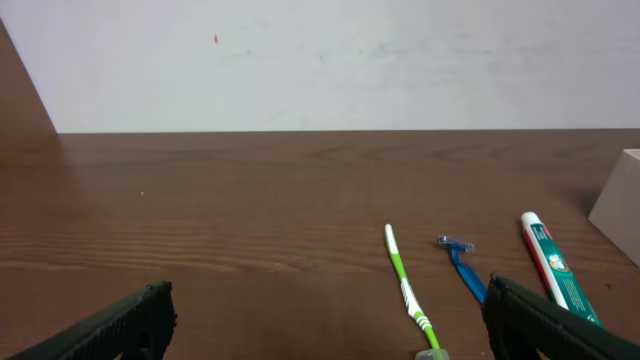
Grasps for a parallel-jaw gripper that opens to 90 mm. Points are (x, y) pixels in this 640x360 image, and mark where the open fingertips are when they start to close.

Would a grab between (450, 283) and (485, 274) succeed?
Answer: Yes

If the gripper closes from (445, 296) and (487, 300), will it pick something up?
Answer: No

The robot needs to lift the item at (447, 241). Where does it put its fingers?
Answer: [[438, 258], [475, 261]]

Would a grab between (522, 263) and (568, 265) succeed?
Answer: Yes

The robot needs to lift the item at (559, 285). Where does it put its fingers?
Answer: [[502, 248], [600, 289]]

